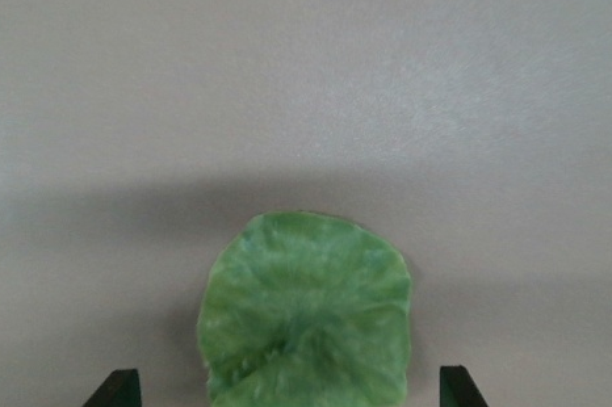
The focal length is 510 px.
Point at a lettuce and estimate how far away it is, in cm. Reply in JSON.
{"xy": [305, 338], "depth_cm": 25.6}
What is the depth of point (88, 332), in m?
0.26
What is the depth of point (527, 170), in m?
0.25
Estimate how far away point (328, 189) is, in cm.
25.2
